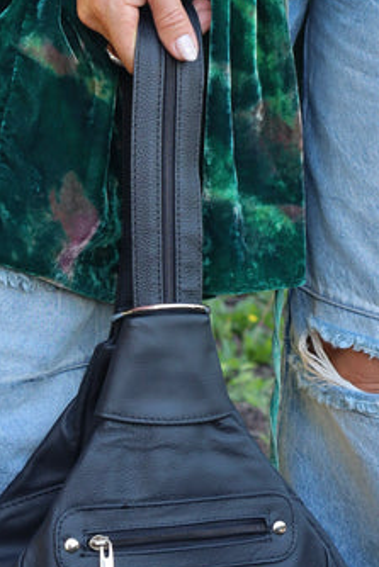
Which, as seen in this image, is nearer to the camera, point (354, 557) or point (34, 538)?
point (34, 538)

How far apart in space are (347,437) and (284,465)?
0.40ft

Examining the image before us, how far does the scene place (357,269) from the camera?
1355 millimetres

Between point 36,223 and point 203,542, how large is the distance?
1.03ft

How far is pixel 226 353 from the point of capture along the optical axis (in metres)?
3.88

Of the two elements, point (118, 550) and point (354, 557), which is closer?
point (118, 550)

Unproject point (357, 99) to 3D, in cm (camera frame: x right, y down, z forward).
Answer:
(16, -17, 134)

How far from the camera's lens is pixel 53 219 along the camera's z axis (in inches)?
49.3

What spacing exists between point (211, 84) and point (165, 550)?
1.34ft

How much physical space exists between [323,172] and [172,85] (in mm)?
207

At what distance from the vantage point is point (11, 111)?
4.10 feet

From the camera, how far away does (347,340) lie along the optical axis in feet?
4.48

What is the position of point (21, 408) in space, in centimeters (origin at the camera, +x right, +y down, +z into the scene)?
(-15, 11, 129)

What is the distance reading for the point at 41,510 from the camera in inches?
48.8

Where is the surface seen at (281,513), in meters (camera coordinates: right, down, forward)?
(0.08, 0.20, 1.24)

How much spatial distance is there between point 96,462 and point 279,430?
35 cm

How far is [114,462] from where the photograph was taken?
3.91 feet

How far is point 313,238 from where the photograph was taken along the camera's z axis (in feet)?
4.57

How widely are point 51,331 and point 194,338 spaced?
0.14 m

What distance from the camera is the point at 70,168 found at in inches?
49.6
